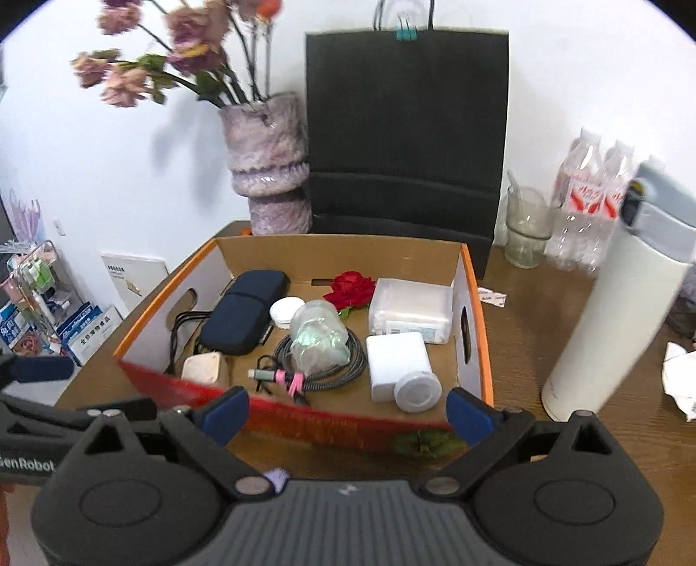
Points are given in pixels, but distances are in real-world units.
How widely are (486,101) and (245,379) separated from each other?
0.39 metres

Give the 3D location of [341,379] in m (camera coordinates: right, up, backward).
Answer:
(-0.008, -0.060, -0.294)

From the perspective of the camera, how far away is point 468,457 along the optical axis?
2.52 inches

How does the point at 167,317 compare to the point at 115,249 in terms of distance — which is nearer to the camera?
the point at 167,317

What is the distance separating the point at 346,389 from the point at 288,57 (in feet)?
1.61

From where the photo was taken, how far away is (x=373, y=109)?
12.80 inches

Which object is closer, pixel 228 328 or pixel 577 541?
pixel 577 541

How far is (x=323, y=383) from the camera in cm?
29.1

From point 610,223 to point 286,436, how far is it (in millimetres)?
501

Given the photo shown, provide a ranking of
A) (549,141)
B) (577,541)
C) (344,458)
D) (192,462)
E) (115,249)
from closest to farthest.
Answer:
(577,541) → (192,462) → (344,458) → (549,141) → (115,249)

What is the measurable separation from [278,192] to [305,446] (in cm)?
35.3

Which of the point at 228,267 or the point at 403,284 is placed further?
the point at 228,267

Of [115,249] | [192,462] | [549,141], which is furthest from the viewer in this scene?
[115,249]

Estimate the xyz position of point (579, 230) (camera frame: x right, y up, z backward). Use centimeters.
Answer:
(34.4, 12.6, -38.5)

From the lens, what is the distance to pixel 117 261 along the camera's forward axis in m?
0.93

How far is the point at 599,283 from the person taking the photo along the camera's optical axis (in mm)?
184

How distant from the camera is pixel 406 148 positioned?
350mm

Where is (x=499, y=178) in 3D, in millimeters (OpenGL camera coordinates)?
(175, 159, -327)

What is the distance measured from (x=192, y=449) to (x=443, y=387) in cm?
26.3

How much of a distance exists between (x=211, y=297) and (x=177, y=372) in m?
0.12

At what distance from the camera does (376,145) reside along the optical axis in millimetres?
359

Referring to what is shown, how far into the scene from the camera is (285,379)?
29.1cm

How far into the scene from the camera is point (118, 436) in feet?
0.22
